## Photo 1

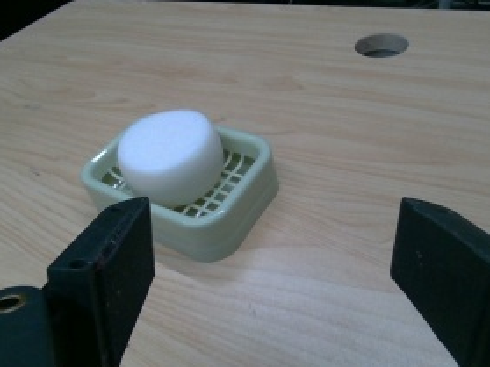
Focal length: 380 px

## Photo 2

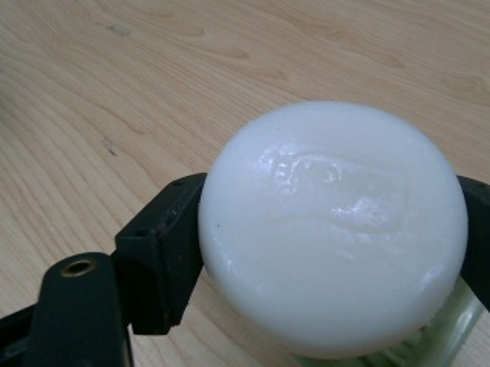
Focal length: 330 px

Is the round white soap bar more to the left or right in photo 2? Right
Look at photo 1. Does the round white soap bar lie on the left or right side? Left
